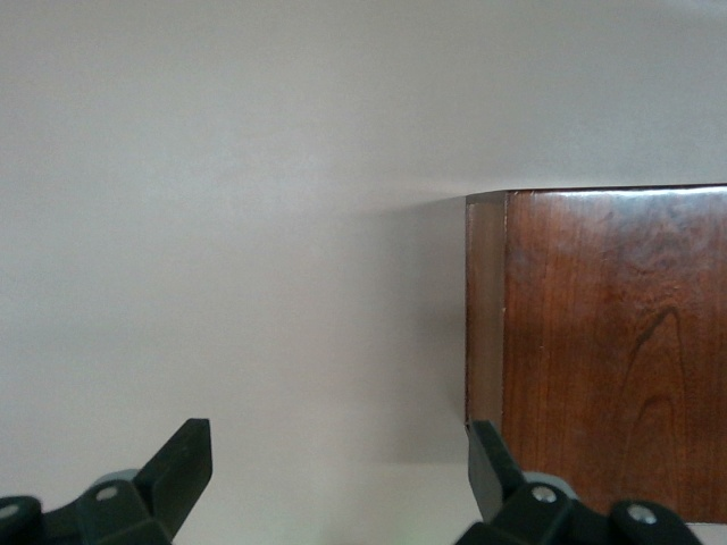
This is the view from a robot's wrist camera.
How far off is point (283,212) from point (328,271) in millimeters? 106 mm
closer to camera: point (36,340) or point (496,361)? point (496,361)
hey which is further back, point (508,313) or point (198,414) point (198,414)
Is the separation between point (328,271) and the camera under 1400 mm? yep
